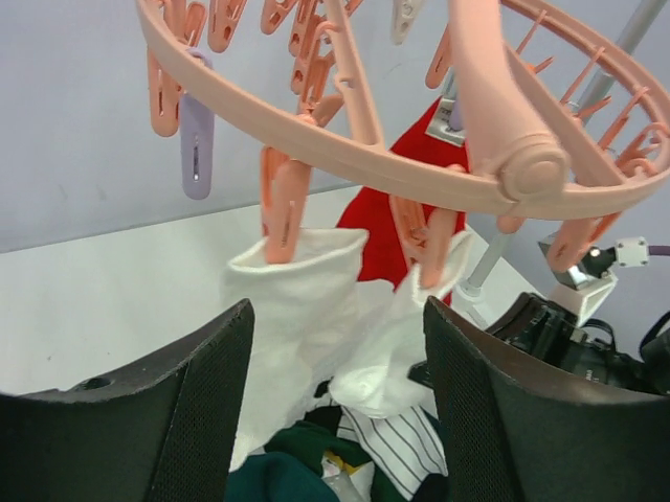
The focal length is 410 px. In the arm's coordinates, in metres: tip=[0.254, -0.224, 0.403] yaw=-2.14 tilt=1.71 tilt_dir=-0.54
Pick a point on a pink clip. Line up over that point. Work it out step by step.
Pink clip: at (222, 25)
Going straight down, the gripper lands: below the image
Error right in the image ≈ -0.092 m
Error up in the image ≈ 0.240 m
Image right, in the arm's axes = (cos(yaw), sin(yaw)) = (cos(-2.14), sin(-2.14)) = (-0.539, -0.842)
Image up, in the arm's axes = (-sin(yaw), cos(yaw)) = (0.842, -0.539)
Move = error right * image right + error up * image up = -0.092 * (-0.539, -0.842) + 0.240 * (0.842, -0.539) = (0.252, -0.052) m
Target = tip + move = (0.254, -0.224) + (0.252, -0.052) = (0.506, -0.276) m
Length of the move = sqrt(0.252^2 + (-0.052)^2) = 0.257 m
Lined up already (within 0.02 m)? 0.257 >= 0.02, so no
